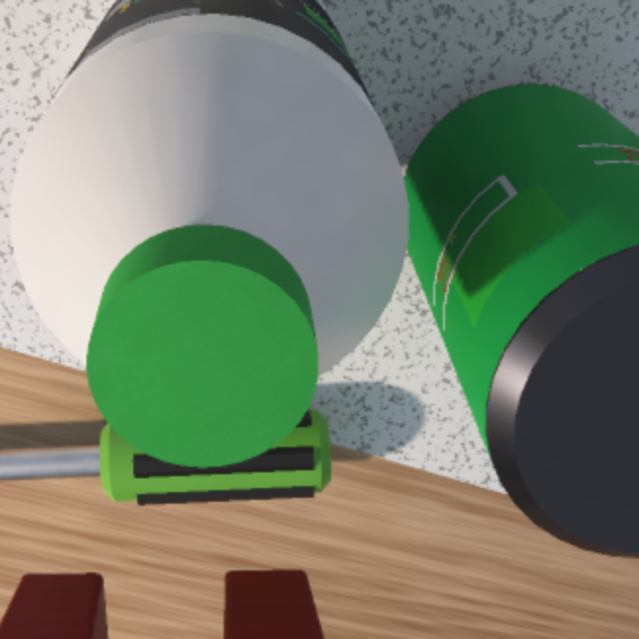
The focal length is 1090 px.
Depth reading at the can at <606, 324>? No need to be exact. Don't use digits.
nineteen centimetres
I'd like the distance from the camera to the bottle at <214, 173>. No need to be exact. Don't use digits.
sixteen centimetres
Along the viewing direction, how far away is the screwdriver at <147, 475>? No need to be exact. Don't use digits.
thirty-one centimetres
Compare point <220, 344> with point <293, 177>: which one is closer to the camera?
point <220, 344>
